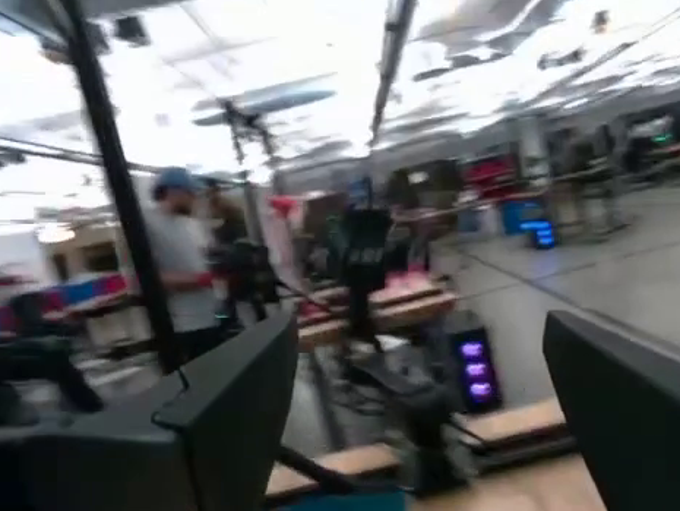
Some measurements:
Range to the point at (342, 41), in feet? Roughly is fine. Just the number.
13

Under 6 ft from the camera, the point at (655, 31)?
No.

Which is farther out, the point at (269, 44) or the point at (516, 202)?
point at (516, 202)

